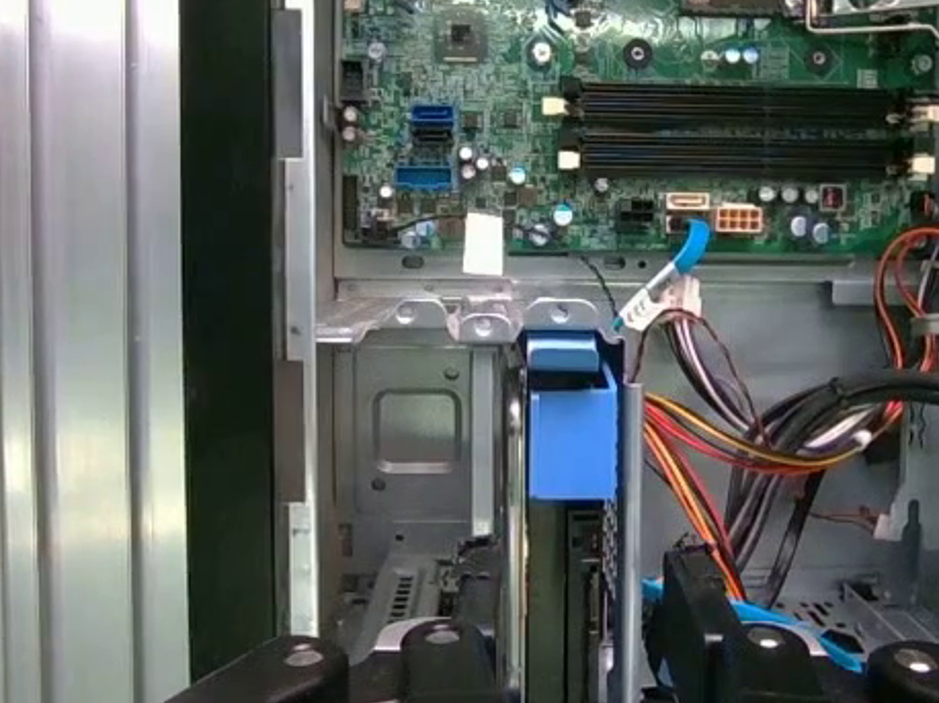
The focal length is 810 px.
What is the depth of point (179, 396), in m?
0.345
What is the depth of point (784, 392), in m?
0.353
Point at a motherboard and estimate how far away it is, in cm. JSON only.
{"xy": [591, 60], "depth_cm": 33.0}
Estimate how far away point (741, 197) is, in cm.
33.3
